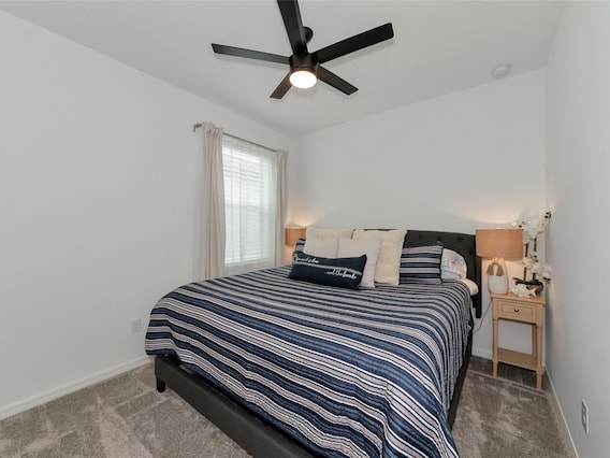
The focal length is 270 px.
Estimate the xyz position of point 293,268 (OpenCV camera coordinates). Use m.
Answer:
(-0.10, 0.35, 2.44)

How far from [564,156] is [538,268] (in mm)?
912

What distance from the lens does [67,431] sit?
170 centimetres

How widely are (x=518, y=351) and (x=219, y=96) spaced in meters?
3.87

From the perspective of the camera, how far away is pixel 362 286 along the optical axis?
217 cm

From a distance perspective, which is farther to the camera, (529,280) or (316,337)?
(529,280)

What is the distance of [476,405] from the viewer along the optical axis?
1813 mm

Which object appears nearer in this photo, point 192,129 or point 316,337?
point 316,337

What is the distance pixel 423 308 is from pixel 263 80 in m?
2.42

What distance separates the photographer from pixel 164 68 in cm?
250

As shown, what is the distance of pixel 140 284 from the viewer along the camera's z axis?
8.35ft

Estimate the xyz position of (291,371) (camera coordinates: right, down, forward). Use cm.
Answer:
(-6, 62, 119)

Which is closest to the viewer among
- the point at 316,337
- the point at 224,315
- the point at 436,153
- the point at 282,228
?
the point at 316,337

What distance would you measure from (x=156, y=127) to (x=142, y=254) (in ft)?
3.94

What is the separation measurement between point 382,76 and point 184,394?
9.73 feet

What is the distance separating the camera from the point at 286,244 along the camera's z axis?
3.90 metres

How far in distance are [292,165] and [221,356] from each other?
313 centimetres

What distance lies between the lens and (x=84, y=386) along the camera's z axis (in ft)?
7.16

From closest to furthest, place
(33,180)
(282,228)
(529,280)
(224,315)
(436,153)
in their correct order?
1. (224,315)
2. (33,180)
3. (529,280)
4. (436,153)
5. (282,228)

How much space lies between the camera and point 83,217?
7.25ft

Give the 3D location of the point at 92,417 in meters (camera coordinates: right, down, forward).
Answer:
(-1.37, 1.22, 1.82)

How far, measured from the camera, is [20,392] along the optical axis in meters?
1.92

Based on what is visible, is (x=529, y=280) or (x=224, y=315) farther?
(x=529, y=280)
